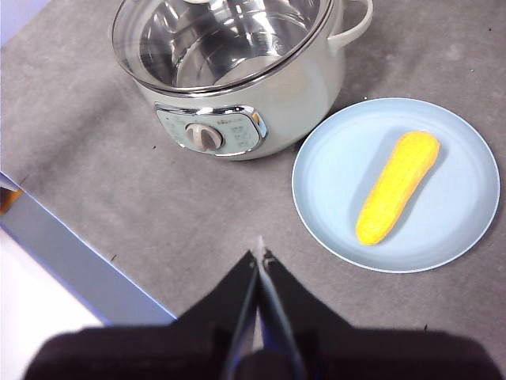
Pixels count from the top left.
**Question:** How far should the jaws open to grab the corn?
**Answer:** Approximately 3.5 centimetres.

**Question:** How far apart, point to point, are the plate at (466, 191) and the corn at (397, 187)?
**Answer:** Approximately 7.7 centimetres.

**Question:** Depth estimate for the corn, please.
**Answer:** Approximately 34.5 centimetres.

**Question:** How long is it, the corn?
**Answer:** Approximately 13.2 centimetres.

**Question:** What distance is the plate from the camera at?
**Answer:** Approximately 36.1 centimetres.

